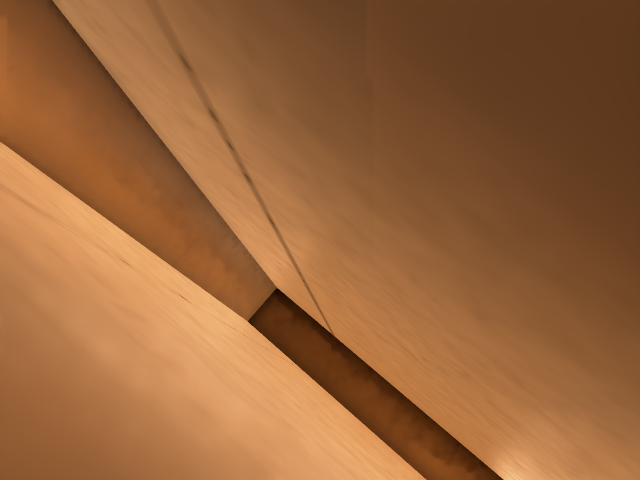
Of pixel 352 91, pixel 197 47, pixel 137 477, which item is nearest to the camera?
pixel 137 477

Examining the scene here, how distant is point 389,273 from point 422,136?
0.744 feet

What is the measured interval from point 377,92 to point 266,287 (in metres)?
1.313

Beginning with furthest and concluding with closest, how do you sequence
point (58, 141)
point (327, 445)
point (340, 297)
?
point (340, 297), point (58, 141), point (327, 445)

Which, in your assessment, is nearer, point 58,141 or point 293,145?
point 293,145

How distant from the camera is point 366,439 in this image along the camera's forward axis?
88.4 centimetres

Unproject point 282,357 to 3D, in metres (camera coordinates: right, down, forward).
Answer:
(-0.078, 0.244, 1.203)

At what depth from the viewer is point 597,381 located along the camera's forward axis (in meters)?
0.283

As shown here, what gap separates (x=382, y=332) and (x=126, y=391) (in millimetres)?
599

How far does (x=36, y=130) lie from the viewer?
1.839 feet

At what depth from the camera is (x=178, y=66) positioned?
0.365 m

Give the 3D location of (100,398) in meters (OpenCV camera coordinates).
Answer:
(-0.049, 0.036, 0.130)

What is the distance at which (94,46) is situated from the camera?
523 mm

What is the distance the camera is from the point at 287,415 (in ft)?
1.229

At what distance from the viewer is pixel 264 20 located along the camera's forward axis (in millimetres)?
216

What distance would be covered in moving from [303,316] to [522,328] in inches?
49.46

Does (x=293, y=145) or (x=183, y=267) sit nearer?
(x=293, y=145)

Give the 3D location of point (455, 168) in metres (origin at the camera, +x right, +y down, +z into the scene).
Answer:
(0.048, -0.025, 0.203)

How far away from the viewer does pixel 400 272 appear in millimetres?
392

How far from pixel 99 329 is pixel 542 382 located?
0.918ft

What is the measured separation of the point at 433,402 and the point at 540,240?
2.899 ft

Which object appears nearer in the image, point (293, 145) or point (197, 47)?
point (197, 47)

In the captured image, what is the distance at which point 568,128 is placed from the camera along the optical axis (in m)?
0.141
